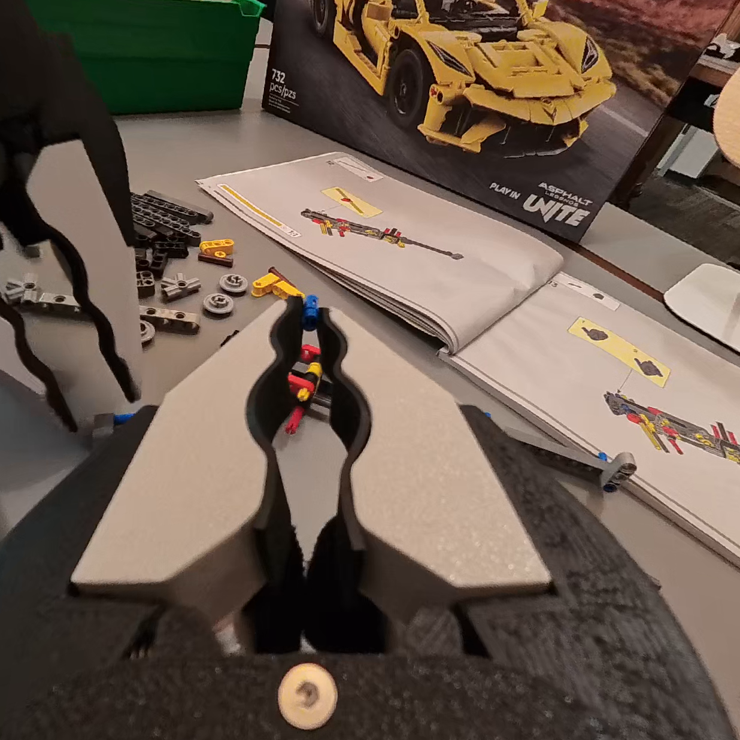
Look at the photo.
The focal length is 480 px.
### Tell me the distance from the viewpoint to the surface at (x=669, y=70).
Maybe 0.404 m.

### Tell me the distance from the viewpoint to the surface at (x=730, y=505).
Maybe 0.287 m.

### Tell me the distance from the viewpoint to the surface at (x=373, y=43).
Maybe 0.472 m.

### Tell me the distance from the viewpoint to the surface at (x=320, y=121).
Maybe 0.534 m.

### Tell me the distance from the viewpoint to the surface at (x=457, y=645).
Maybe 0.059 m.

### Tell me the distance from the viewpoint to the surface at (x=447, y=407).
Maybe 0.098 m.

